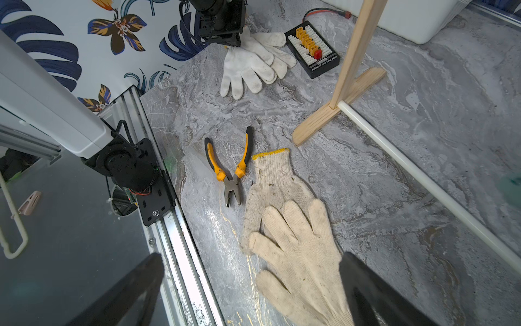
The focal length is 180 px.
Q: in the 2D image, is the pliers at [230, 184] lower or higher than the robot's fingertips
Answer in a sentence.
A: In the 2D image, the pliers at [230, 184] appears higher than the robot's fingertips.
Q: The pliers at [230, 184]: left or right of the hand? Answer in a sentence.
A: With respect to the fingers, the pliers at [230, 184] is located on the left.
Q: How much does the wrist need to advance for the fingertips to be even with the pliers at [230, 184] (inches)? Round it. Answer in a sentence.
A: Along the gripper's pointing direction, the pliers at [230, 184] lies ahead of the fingertips by 9 inches.
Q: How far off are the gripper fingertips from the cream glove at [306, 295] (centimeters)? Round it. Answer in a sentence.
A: Right now, the cream glove at [306, 295] is 24 centimeters from the gripper tips.
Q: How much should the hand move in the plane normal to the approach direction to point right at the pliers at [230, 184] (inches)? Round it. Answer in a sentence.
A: In the gripper frame, pointing the fingers straight at the pliers at [230, 184] calls for a shift of 2 inches left and 4 inches down.
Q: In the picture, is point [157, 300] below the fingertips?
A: Yes.
